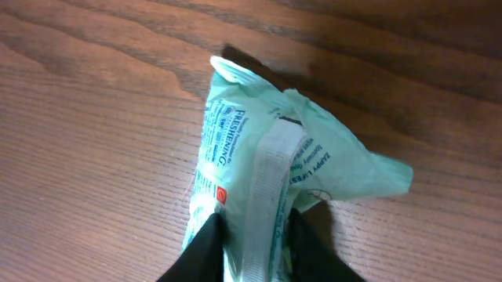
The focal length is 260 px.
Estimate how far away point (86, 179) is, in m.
0.150
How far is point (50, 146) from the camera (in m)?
0.150
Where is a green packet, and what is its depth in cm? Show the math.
Location: (337, 171)
Endpoints: (224, 250), (320, 107)
Apparent span = √((320 - 224)² + (250 - 107)²) = 172 px
Physical span ≈ 6.3 cm
Depth = focal length · physical span / apparent span = 260 · 6.3 / 172 = 9.5 cm
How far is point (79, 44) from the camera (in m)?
0.127
